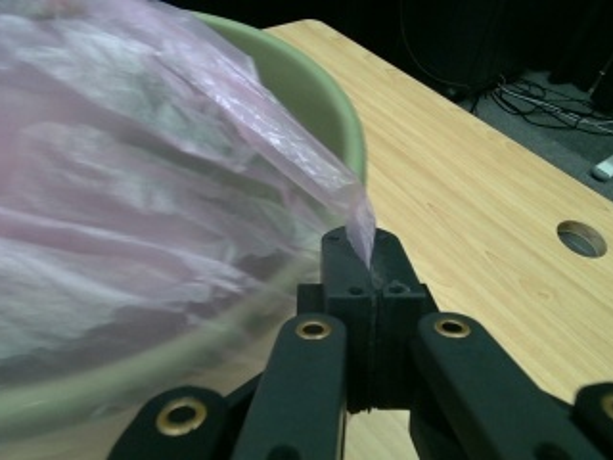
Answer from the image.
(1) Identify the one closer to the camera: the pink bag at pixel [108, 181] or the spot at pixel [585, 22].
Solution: pink bag at pixel [108, 181]
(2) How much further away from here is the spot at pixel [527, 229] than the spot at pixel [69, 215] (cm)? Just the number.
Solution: 23.9
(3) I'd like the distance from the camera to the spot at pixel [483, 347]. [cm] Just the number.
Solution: 6.6
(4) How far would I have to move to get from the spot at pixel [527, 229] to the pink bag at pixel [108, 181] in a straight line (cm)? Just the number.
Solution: 38.7
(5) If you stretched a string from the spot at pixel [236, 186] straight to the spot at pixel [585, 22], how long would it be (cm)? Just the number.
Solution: 225.3
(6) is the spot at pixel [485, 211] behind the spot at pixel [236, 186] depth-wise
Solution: Yes
